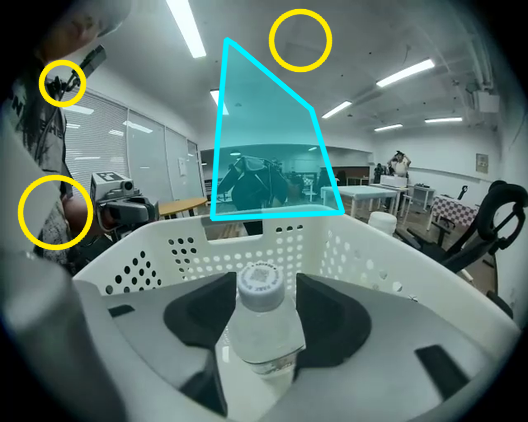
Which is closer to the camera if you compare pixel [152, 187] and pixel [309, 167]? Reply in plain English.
Of pixel [152, 187] and pixel [309, 167], the lower depth value goes to pixel [152, 187].
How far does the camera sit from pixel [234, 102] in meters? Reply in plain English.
The range from the camera to pixel [234, 102] is 3.25 meters.
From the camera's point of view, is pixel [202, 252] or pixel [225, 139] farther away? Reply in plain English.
Between pixel [225, 139] and pixel [202, 252], the object deeper in the scene is pixel [225, 139].
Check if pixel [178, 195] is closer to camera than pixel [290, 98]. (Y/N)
Y.
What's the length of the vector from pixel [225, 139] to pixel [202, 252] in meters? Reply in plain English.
The Euclidean distance from pixel [225, 139] to pixel [202, 252] measures 5.05 meters.
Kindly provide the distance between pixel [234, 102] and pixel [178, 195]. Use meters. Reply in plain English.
The vector from pixel [234, 102] to pixel [178, 195] has a length of 3.48 meters.
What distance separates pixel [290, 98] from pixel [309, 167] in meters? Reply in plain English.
As the crow flies, pixel [290, 98] to pixel [309, 167] is 2.90 meters.
